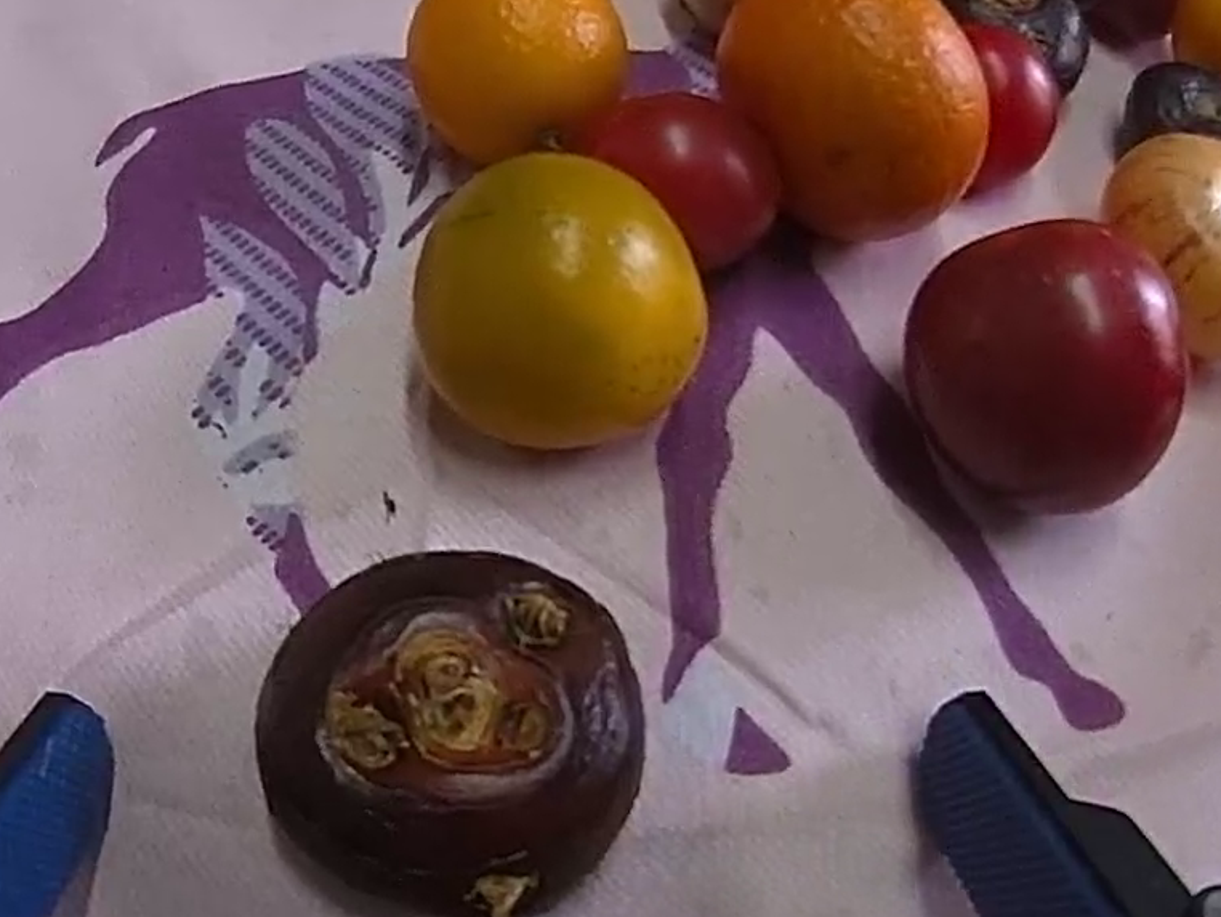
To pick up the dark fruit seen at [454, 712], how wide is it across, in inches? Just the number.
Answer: 1.6
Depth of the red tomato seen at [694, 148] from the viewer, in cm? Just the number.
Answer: 13.6
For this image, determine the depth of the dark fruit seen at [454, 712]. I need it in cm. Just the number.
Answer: 9.5
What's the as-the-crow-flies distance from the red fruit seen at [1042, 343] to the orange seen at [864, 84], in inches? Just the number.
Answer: 1.8
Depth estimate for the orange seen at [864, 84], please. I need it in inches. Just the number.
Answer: 5.1
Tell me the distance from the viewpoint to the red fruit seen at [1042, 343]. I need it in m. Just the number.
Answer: 0.109
